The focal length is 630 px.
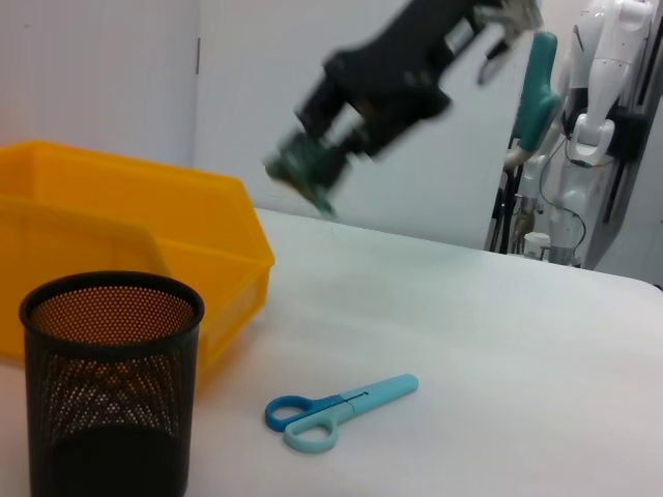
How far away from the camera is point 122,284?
341 millimetres

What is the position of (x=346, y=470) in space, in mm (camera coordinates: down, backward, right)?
(129, -370, 13)

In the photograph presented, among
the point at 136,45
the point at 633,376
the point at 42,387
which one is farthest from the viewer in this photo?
the point at 136,45

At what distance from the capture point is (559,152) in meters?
1.872

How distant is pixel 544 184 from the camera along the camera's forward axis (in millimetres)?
1971

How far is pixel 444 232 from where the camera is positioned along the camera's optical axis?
2.658 feet

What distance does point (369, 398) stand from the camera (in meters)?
0.431

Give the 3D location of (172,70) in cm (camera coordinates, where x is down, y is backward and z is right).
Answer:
(-21.1, -74.3, -17.8)

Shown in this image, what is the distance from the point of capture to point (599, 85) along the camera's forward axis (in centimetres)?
169.1

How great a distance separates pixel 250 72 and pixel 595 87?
1239 mm

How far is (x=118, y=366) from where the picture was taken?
274 millimetres

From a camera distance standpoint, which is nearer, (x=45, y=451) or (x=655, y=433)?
(x=45, y=451)

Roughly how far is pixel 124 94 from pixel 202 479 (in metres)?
0.442

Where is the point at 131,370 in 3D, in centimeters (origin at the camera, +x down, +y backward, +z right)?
(5.2, -27.7, -8.4)

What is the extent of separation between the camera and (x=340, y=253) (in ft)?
2.343

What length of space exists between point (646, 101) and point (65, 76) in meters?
1.689

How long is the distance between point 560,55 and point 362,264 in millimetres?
1750

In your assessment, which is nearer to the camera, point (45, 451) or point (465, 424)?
point (45, 451)

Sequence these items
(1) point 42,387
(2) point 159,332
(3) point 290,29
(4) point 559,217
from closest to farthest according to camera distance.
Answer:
(1) point 42,387 < (2) point 159,332 < (3) point 290,29 < (4) point 559,217

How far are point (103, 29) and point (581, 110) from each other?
159.1 centimetres

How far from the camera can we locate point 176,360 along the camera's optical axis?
292 millimetres

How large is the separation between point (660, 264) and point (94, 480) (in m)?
1.961

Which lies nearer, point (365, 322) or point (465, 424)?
point (465, 424)
